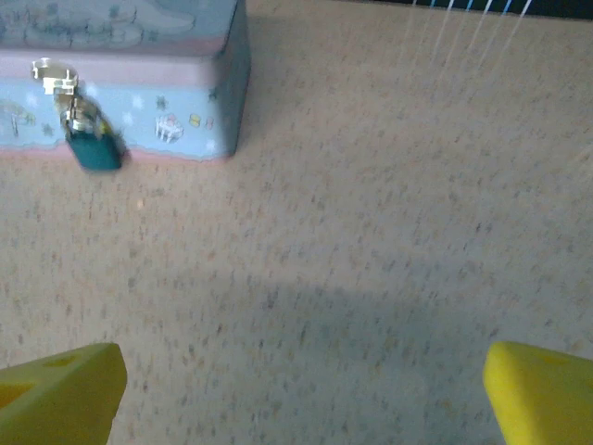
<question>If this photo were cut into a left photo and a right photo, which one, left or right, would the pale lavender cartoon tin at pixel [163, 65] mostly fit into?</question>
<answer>left</answer>
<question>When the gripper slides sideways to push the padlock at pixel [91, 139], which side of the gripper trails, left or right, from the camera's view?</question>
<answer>right</answer>
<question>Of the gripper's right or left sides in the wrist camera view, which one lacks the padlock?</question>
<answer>right</answer>
